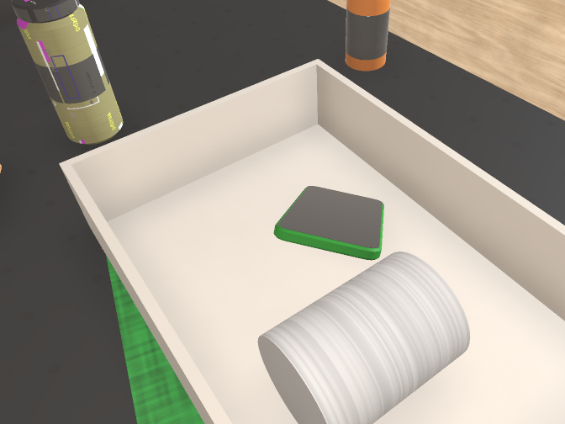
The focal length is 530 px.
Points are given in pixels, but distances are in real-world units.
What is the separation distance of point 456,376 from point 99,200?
0.324 metres

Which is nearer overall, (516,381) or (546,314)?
(516,381)

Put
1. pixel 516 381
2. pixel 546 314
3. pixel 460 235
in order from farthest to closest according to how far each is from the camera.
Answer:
pixel 460 235
pixel 546 314
pixel 516 381

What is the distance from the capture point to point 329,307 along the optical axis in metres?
0.302

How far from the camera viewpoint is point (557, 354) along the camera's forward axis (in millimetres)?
363

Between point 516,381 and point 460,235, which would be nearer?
point 516,381

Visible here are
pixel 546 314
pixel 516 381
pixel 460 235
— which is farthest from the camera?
pixel 460 235

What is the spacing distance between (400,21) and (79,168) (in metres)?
0.695

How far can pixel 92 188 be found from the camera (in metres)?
0.455

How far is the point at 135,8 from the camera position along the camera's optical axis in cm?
79.9

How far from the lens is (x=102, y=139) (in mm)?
564

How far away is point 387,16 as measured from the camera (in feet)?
1.977

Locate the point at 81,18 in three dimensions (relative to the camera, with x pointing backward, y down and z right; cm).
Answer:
(-49.0, -17.7, -18.3)

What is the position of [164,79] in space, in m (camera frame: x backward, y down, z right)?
(-0.655, -0.163, -0.145)

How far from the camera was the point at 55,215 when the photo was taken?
1.639 feet

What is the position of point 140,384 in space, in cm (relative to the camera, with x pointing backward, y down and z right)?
(-37.5, 12.1, -9.9)

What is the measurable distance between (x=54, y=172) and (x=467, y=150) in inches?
16.50

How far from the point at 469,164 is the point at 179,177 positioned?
26.2 centimetres

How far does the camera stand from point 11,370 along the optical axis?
390 mm

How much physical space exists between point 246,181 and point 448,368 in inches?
9.96

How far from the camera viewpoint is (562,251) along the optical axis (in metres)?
0.354

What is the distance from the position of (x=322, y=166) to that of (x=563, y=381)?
0.910 ft
